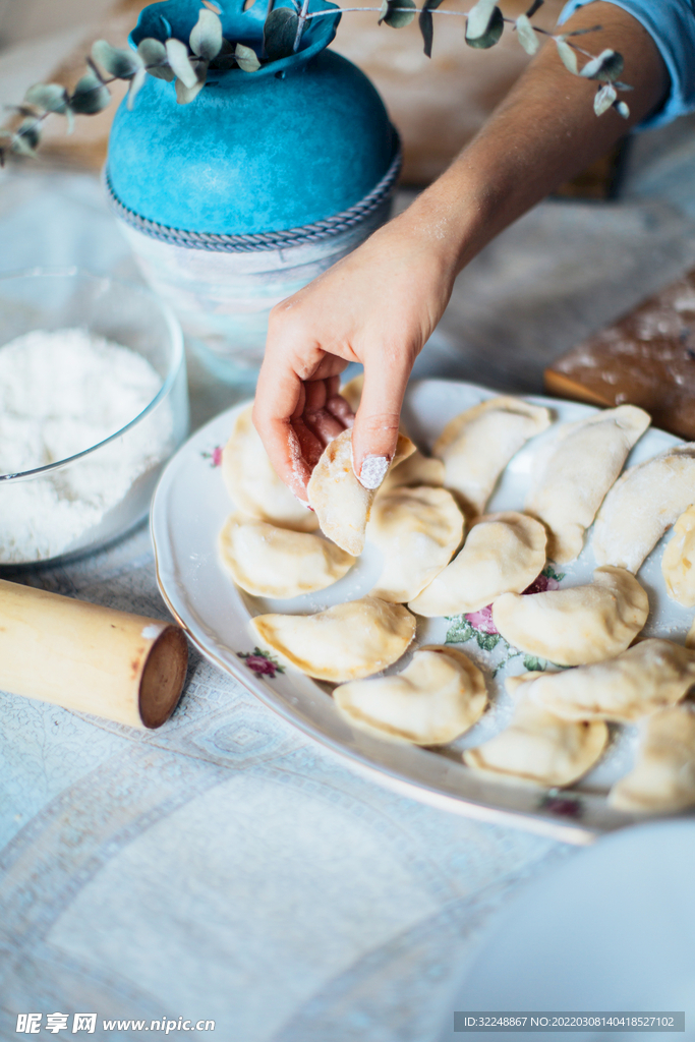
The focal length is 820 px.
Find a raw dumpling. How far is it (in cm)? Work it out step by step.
Pixel: (341, 639)
Edge pixels: (262, 641), (414, 635)
Span in pixels = √((414 − 262)² + (641 − 635)²) = 152 px
Actual span ≈ 8.0 cm
Depth = focal length × actual span / span in pixels = 820 × 8.0 / 152 = 43.2 cm
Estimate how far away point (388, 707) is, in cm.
40.1
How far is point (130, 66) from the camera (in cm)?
40.0
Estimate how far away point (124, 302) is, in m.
0.63
